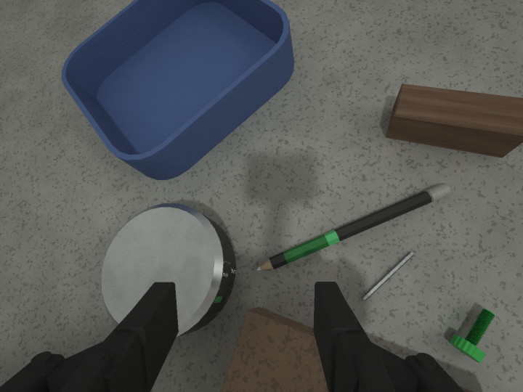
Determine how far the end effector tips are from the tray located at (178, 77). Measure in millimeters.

226 mm

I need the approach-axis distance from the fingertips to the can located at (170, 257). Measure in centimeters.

4.8 cm

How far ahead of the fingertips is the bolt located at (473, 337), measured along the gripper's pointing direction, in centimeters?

2.1 cm

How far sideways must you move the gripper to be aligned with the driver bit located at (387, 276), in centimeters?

right: 8.5 cm

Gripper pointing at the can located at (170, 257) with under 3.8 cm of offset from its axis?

nope

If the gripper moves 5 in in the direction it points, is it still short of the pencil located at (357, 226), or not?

nope

